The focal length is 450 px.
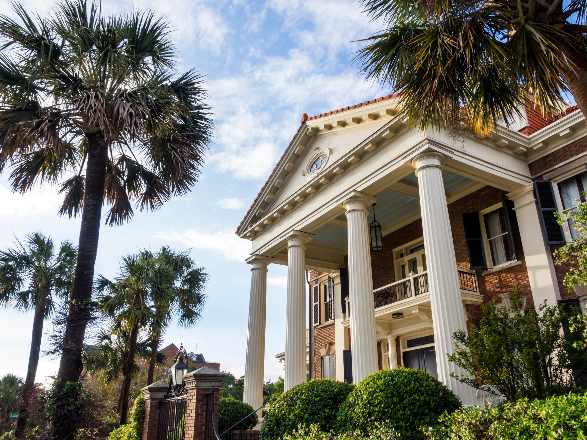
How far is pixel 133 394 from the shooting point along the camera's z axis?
82.1 feet

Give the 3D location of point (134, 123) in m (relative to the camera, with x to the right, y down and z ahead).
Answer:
(-4.37, -2.63, 12.47)

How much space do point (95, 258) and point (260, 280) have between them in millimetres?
6837

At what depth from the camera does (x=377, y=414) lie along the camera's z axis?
306 inches

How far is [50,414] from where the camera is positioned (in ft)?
33.5

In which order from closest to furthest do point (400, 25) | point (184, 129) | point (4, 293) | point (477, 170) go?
point (400, 25), point (477, 170), point (184, 129), point (4, 293)

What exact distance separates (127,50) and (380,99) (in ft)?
24.0

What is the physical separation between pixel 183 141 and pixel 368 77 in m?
7.29

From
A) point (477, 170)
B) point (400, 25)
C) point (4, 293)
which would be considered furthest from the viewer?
point (4, 293)

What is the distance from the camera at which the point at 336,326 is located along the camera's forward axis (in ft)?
62.7

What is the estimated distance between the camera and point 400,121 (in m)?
11.4

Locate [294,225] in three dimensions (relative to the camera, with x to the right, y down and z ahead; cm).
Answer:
(5, 18, 1564)

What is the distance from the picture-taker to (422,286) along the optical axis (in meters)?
13.9

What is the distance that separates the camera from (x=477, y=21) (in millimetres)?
7762

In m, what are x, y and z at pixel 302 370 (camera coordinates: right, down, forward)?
(0.28, 4.68, 14.02)

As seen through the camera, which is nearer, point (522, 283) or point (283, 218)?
point (522, 283)

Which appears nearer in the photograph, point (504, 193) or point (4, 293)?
point (504, 193)

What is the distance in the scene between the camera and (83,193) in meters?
15.7

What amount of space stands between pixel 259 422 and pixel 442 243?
328 inches

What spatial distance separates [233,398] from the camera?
13.7m

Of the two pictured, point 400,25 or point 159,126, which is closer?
point 400,25

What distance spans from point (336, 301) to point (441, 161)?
10163 millimetres

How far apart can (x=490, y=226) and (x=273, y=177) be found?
7.81 metres
